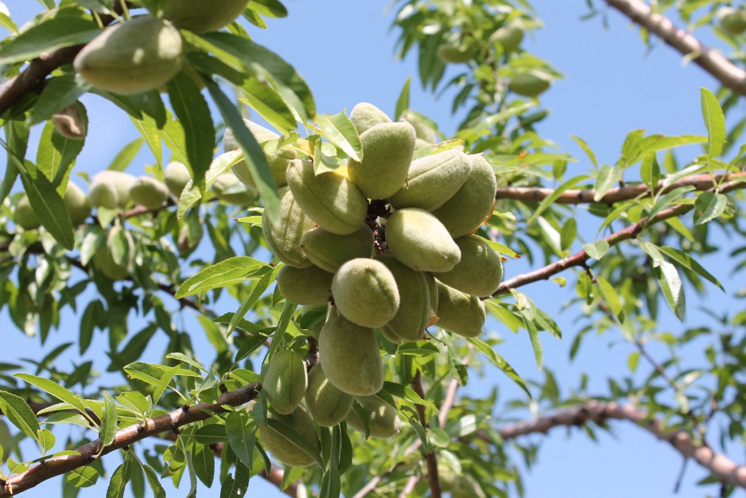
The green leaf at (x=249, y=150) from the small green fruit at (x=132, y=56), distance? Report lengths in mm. 52
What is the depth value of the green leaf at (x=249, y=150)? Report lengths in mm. 377
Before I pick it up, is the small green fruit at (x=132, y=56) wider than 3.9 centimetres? No
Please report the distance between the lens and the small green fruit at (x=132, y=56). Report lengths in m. 0.363
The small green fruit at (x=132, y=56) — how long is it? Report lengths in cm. 3.8
